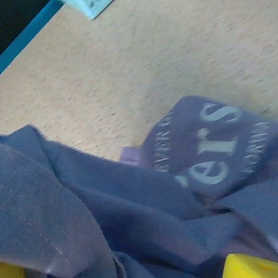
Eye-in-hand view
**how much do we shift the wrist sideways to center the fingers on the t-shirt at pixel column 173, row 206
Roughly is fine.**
42 millimeters to the right

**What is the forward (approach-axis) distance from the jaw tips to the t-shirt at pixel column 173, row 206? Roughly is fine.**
approximately 113 millimeters

